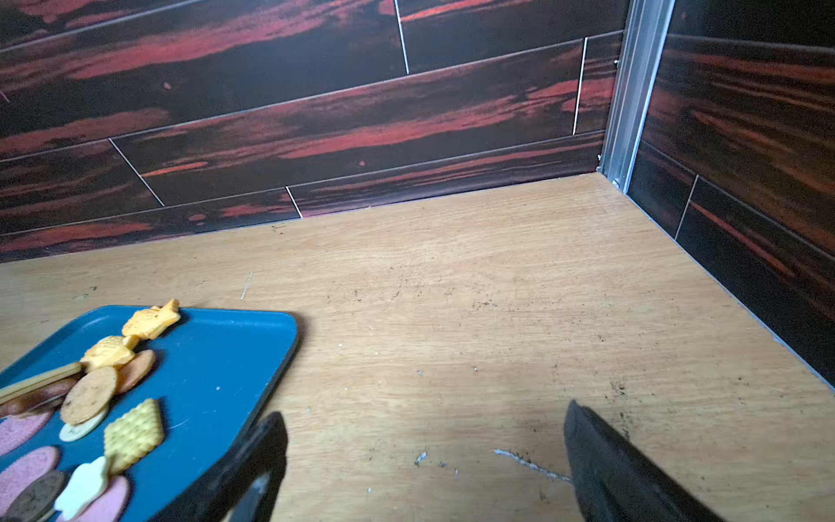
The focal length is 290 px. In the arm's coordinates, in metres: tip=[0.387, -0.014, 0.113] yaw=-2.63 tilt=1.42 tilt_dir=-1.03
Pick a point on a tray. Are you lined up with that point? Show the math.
Tray: pixel (225, 361)
Spot straight below the gripper: below the picture
Gap right in the picture ~ -0.200 m
Gap up in the picture ~ 0.116 m
Picture right, in the arm's axes = (cos(yaw), sin(yaw)) = (cos(-2.63), sin(-2.63)) = (-0.872, -0.490)
Picture up, in the arm's axes = (-sin(yaw), cos(yaw)) = (0.490, -0.872)
Move = gap right * picture right + gap up * picture up = -0.200 * (-0.872, -0.490) + 0.116 * (0.490, -0.872) = (0.231, -0.003) m
Goal = tip + move = (0.387, -0.014) + (0.231, -0.003) = (0.618, -0.017) m
Length of the move = sqrt(0.231**2 + (-0.003)**2) = 0.231 m
Lined up (within 0.02 m)? 0.231 >= 0.02, so no
